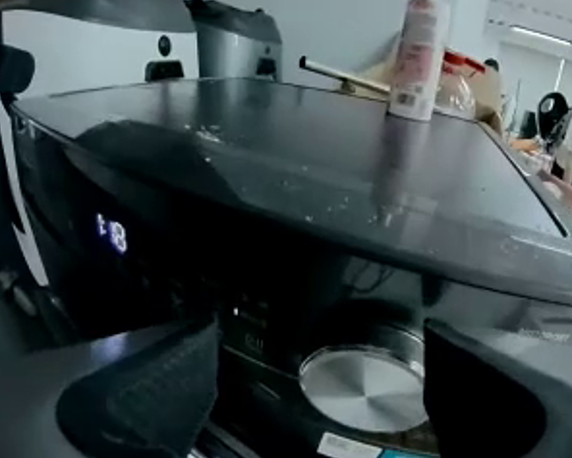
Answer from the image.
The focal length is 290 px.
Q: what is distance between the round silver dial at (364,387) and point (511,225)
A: 11.4 cm
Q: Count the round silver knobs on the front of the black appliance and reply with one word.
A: One
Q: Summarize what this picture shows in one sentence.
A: A gripper's two dark fingers are in front of a black appliance with a round silver dial and a lit display, with a bottle-like cylinder and other items on or behind it.
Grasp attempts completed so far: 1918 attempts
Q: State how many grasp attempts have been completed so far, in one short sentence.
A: 1918 grasp attempts have been completed so far.
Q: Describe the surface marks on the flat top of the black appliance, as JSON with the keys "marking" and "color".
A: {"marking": "scattered specks and smudges", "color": "whitish"}
